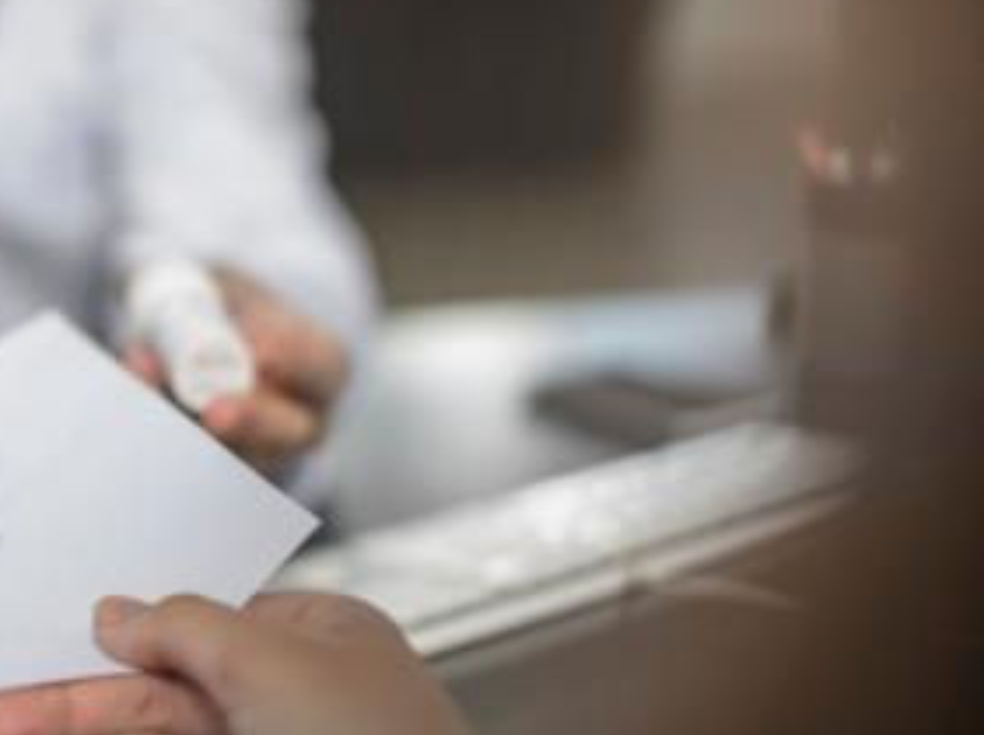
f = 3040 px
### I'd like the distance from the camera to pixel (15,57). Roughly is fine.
1.50 metres or so.

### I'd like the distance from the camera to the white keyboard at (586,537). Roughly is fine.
1.09 metres or so.

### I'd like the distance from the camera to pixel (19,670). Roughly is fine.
0.85 metres or so.

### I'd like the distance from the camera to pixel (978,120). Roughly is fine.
0.64 metres or so.

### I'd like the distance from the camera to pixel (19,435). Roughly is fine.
0.93 metres or so.

